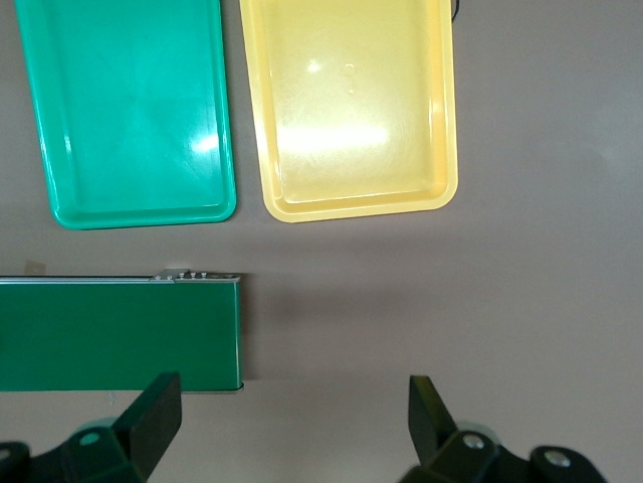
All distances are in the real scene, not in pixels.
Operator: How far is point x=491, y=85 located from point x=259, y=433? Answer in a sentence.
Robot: The estimated distance from point x=259, y=433 to point x=491, y=85 is 24.4 inches.
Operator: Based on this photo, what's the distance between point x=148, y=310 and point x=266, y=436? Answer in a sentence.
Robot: The distance of point x=148, y=310 from point x=266, y=436 is about 11.0 inches.
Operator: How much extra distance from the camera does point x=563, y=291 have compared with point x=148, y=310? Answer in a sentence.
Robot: From the camera, point x=563, y=291 is more distant than point x=148, y=310 by 3.1 inches.
